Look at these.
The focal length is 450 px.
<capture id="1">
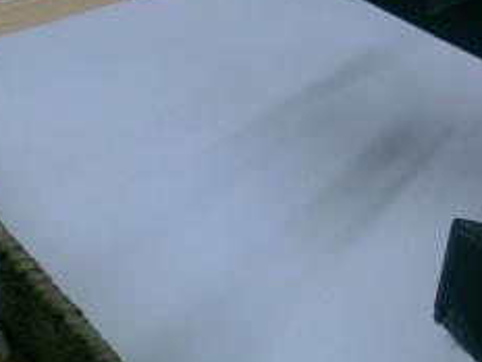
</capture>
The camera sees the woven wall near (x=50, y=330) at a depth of thirteen centimetres.
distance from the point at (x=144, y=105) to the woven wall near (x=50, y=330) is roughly twenty-seven centimetres
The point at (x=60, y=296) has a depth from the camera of twelve centimetres.
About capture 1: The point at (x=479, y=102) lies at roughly fifty-two centimetres from the camera.
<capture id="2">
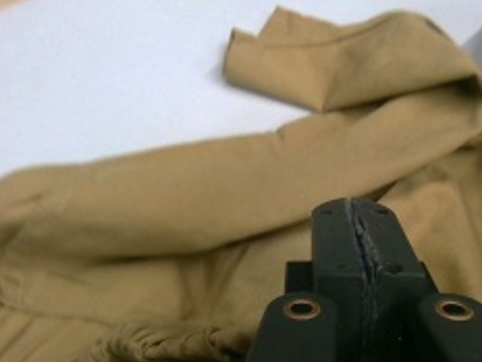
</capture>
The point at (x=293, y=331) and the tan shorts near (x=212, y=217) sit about twelve centimetres from each other.
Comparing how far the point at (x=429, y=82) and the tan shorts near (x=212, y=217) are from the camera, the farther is the point at (x=429, y=82).
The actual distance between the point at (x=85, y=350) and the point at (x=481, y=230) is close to eighteen centimetres.
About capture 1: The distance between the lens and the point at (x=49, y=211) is twenty-eight centimetres.
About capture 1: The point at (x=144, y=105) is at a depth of thirty-seven centimetres.
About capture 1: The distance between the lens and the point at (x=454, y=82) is fifty-three centimetres.
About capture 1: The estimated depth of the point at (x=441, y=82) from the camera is fifty-three centimetres.
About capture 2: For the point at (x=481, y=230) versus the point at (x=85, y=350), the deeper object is the point at (x=481, y=230).
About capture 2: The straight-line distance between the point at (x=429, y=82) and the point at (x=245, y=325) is fifteen centimetres.
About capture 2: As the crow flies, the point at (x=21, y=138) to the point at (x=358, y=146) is seventeen centimetres.
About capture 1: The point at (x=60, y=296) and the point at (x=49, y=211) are seventeen centimetres apart.
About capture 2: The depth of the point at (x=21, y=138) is twenty-five centimetres.
